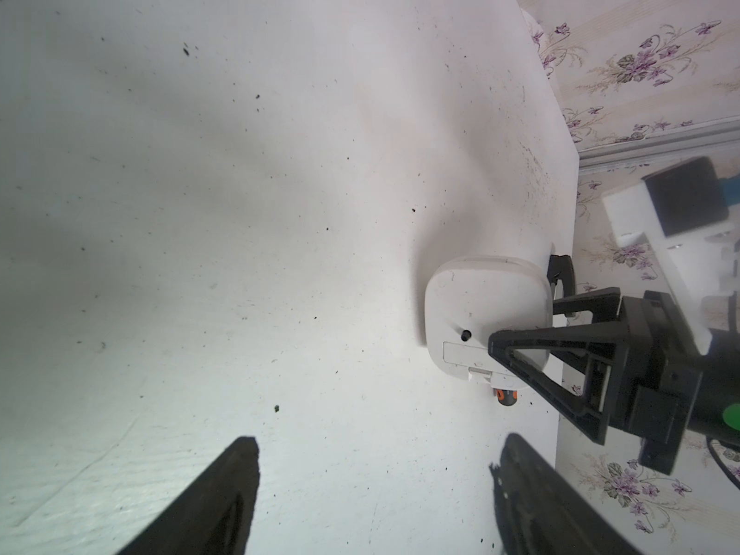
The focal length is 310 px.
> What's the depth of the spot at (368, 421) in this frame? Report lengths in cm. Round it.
23 centimeters
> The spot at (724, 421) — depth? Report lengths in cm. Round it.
16 centimeters
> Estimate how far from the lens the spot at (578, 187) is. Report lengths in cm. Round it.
76 centimeters
